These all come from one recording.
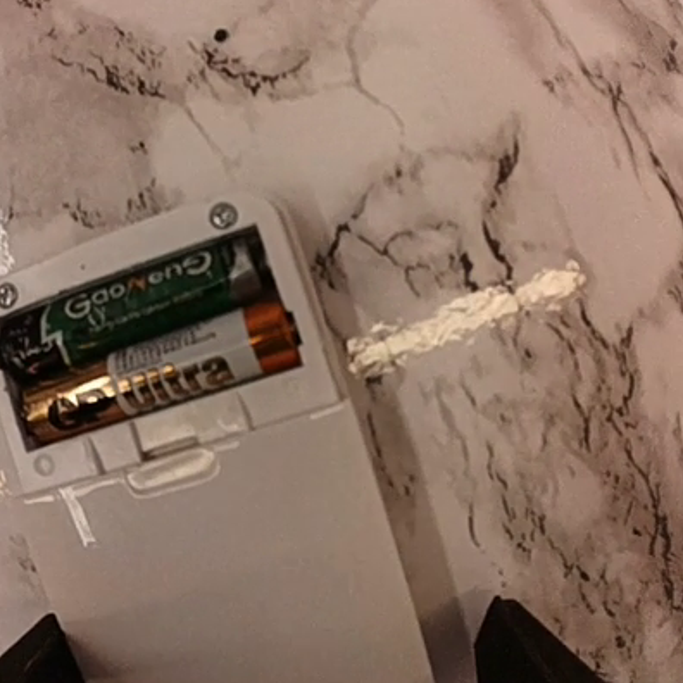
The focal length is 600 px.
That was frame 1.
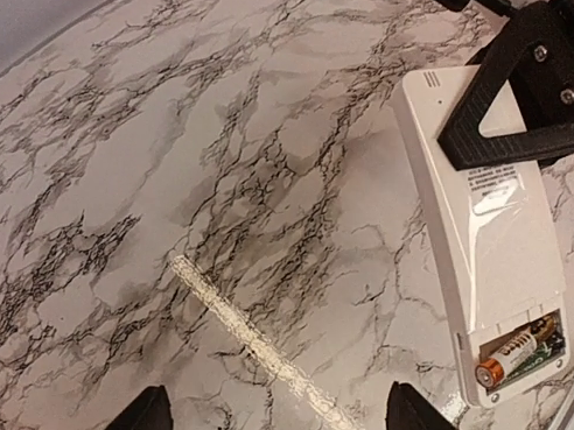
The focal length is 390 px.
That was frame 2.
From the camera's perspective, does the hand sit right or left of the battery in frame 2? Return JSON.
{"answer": "left"}

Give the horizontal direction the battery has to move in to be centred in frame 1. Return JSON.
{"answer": "right"}

